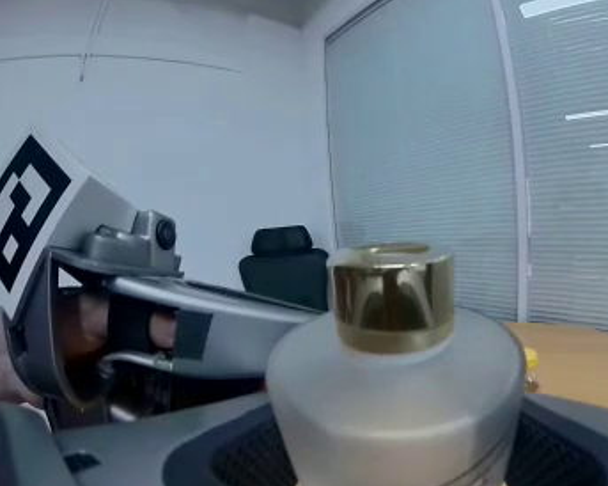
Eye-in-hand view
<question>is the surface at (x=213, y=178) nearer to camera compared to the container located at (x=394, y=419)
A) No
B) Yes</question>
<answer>A</answer>
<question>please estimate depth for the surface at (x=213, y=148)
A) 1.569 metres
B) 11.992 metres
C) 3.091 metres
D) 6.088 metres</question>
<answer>A</answer>
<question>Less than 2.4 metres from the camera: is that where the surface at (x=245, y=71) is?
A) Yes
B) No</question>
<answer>A</answer>
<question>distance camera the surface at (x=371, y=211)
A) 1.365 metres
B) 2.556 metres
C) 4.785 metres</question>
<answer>A</answer>
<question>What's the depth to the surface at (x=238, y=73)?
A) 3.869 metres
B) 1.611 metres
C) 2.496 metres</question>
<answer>B</answer>
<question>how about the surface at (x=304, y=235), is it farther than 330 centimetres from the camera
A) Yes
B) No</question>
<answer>B</answer>
